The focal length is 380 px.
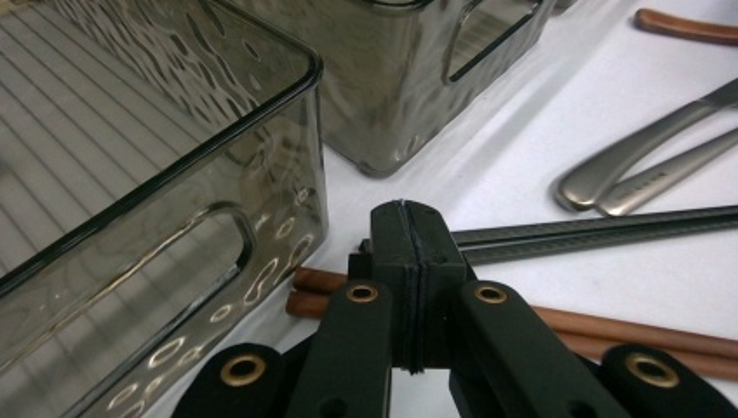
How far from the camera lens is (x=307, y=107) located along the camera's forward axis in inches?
3.50

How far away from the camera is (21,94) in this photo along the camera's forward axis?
0.182m

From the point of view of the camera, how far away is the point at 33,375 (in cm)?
11.6

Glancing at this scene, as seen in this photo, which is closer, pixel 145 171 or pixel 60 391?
pixel 60 391

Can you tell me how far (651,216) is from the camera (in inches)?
6.10

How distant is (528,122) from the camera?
0.612 ft

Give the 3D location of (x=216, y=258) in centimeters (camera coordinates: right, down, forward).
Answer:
(-5.6, 1.9, 14.0)

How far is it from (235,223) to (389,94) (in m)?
0.066

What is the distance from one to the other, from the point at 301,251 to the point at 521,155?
0.110 metres

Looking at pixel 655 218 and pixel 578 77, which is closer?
pixel 655 218

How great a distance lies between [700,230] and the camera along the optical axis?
155 mm

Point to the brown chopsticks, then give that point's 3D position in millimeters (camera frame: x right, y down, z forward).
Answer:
(608,331), at (76, 39, 119)

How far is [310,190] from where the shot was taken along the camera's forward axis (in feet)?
0.374

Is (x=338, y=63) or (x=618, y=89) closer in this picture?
(x=338, y=63)

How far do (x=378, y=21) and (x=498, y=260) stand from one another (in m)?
0.095

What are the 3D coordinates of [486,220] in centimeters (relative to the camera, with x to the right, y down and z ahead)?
(4.9, 0.5, 15.5)

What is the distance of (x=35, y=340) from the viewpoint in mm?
65
